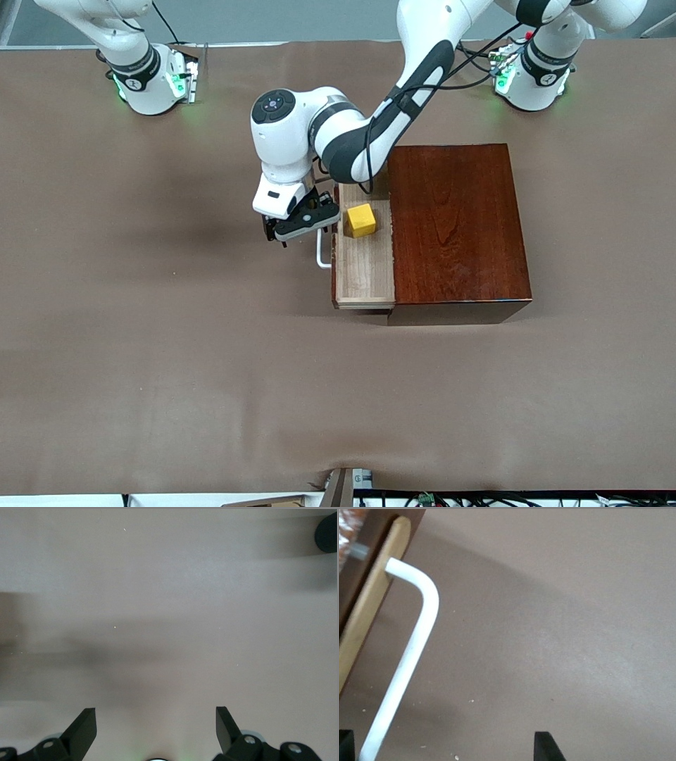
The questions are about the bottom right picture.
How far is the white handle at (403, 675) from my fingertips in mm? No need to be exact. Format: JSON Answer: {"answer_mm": 54}
